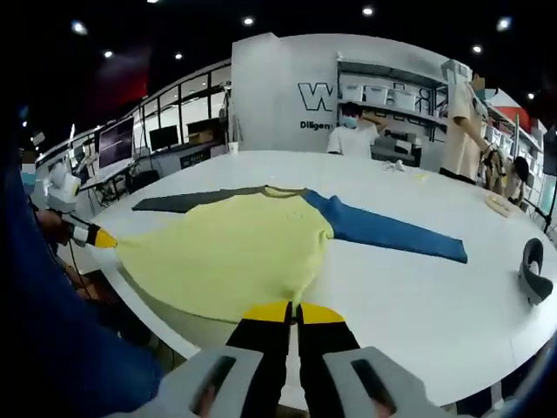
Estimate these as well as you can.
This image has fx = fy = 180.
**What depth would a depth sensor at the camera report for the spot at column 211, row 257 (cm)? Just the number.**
28

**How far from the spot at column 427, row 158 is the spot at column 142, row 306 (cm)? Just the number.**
239

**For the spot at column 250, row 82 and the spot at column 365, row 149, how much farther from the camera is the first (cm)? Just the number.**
72

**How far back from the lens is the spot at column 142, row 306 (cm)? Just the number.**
18

